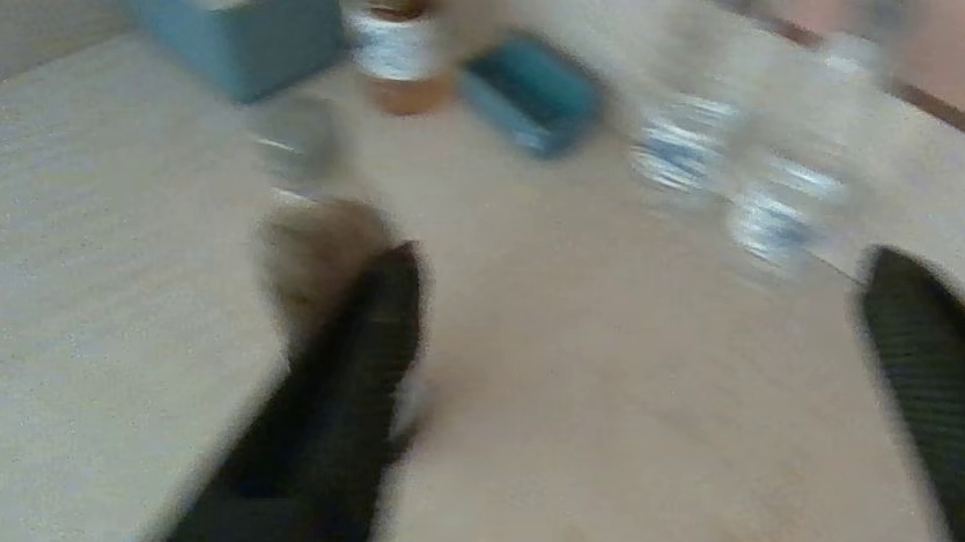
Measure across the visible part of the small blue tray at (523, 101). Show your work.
Actual size ≈ 8.3 cm
Opposite edges: (501, 131), (560, 52)
Size in the image = √((560 - 501)² + (131 - 52)²) = 99 px
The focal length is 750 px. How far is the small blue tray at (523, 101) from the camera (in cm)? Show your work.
Depth = focal length · actual size / size in the image = 750 · 8.3 / 99 = 62.9 cm
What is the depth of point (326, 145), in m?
0.290
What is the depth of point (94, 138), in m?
0.569
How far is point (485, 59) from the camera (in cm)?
62.5
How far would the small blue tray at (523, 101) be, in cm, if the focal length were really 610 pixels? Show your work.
Depth = focal length · actual size / size in the image = 610 · 8.3 / 99 = 51.1 cm
